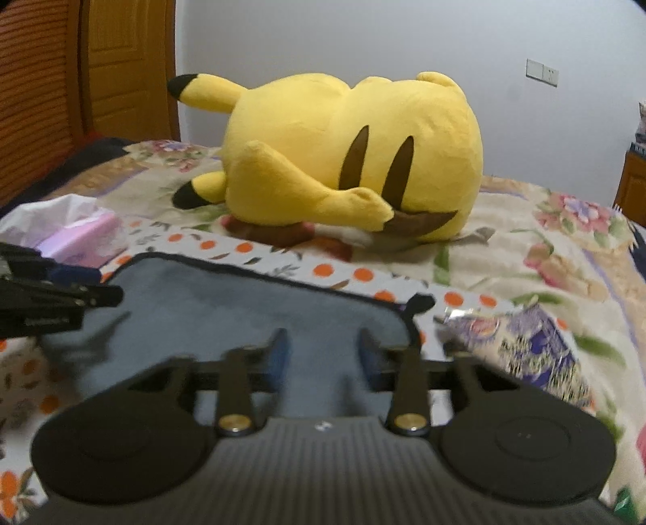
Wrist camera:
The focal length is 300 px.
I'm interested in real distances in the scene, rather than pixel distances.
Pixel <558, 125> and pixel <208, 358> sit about 156 centimeters from each other.
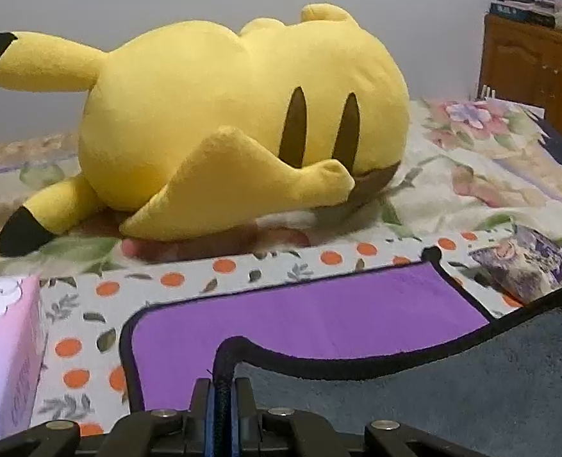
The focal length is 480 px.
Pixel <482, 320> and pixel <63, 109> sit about 139 centimeters from each other.
